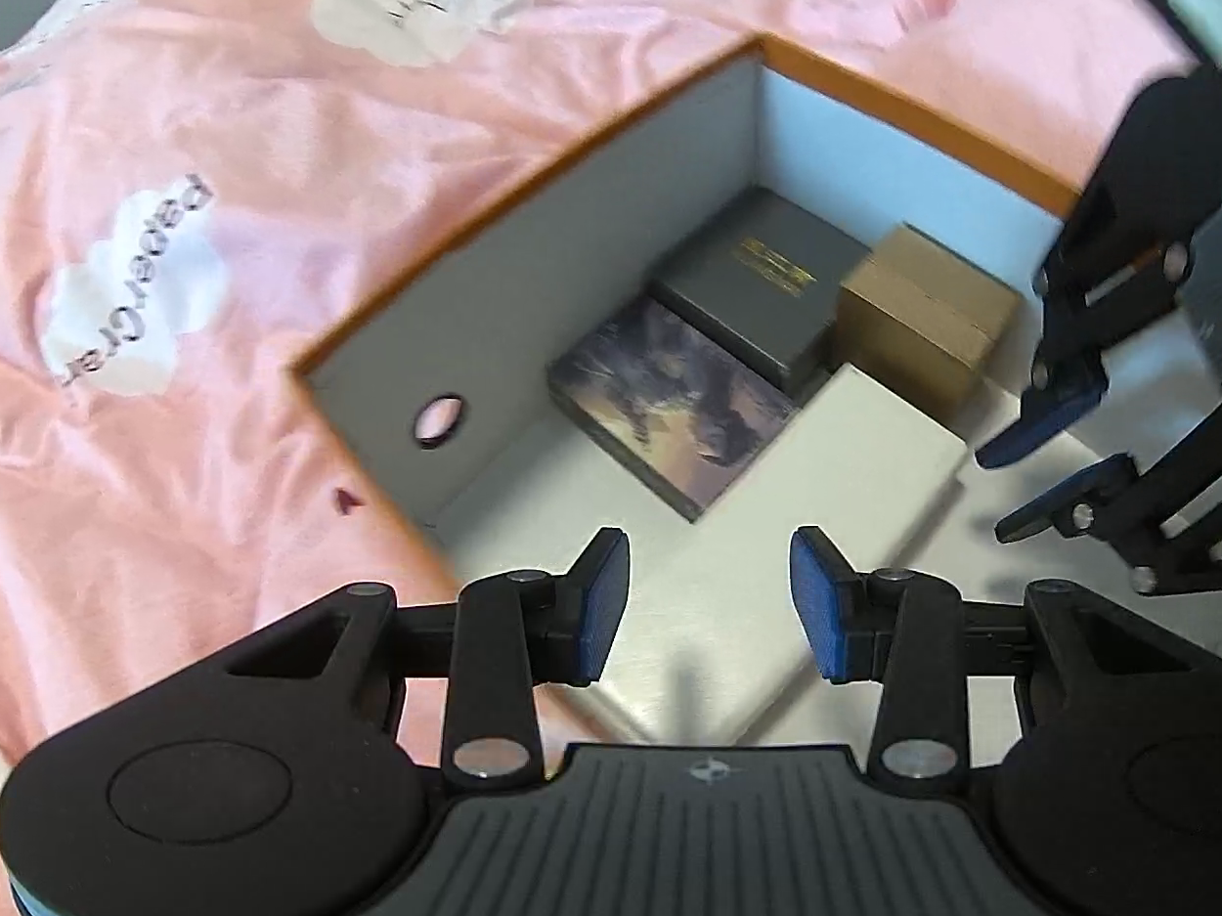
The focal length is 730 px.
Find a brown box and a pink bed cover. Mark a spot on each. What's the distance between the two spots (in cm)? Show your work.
Brown box: at (926, 326), depth ≈ 23.4 cm
Pink bed cover: at (334, 42), depth ≈ 35.7 cm
Gap across the image ≈ 34.3 cm
Depth gap = 35.7 - 23.4 = 12.3 cm
Straight-line distance = sqrt(gap across the image^2 + depth gap^2) = sqrt(34.3^2 + 12.3^2) = 36.4 cm
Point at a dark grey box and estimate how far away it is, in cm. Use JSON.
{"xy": [764, 286], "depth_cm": 27.3}
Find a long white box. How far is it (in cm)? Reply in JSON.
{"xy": [833, 501], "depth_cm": 21.9}
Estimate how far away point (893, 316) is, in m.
0.24
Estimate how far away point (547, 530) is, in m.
0.25
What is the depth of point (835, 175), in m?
0.27
